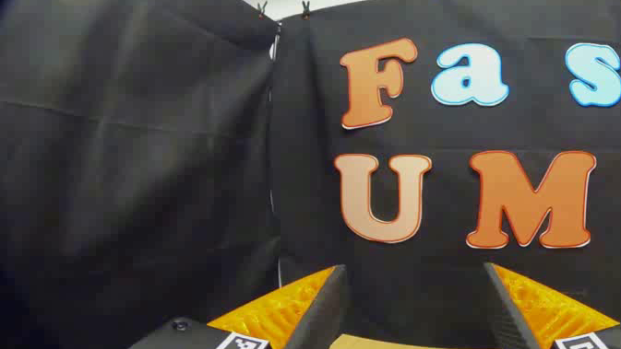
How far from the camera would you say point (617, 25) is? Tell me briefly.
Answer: Measured from the camera, point (617, 25) is 0.40 m away.
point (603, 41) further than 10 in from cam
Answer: yes
